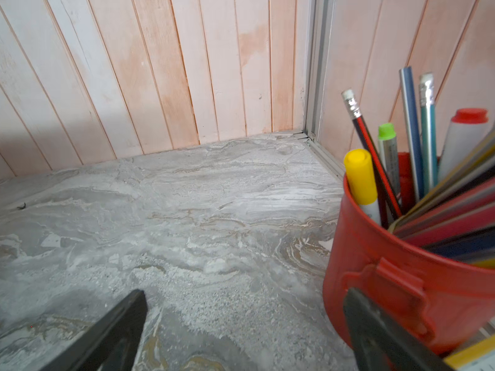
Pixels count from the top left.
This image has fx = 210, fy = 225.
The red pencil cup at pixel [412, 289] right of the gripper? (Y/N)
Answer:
Y
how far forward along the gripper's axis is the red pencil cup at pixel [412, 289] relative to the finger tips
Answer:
0.2 inches
